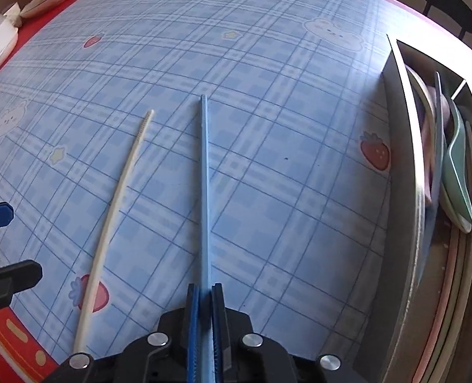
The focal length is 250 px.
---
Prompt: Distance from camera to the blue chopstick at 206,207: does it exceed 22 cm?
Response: Nope.

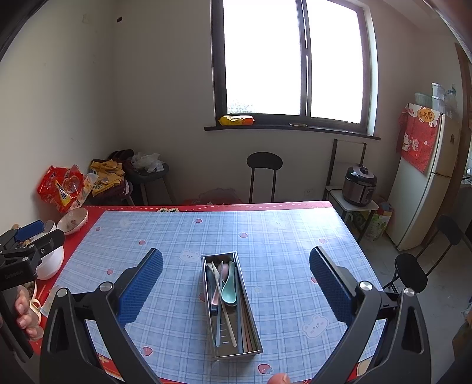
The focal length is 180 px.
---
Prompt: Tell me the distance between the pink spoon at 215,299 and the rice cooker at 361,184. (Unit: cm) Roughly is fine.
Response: Roughly 125 cm.

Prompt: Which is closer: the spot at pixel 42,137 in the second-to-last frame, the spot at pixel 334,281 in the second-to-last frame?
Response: The spot at pixel 334,281 in the second-to-last frame.

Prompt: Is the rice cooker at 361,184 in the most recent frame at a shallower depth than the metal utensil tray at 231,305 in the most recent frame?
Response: Nope.

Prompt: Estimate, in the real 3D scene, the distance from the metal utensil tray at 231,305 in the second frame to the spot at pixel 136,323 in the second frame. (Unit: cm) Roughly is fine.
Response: Roughly 25 cm.

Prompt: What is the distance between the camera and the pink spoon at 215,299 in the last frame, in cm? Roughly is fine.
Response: Roughly 38 cm.

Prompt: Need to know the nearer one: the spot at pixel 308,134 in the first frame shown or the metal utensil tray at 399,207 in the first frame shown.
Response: The metal utensil tray at 399,207 in the first frame shown.

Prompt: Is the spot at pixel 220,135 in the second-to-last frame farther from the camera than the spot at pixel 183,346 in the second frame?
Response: Nope.

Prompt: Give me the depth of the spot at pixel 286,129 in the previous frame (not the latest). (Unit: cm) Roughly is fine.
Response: Roughly 16 cm.

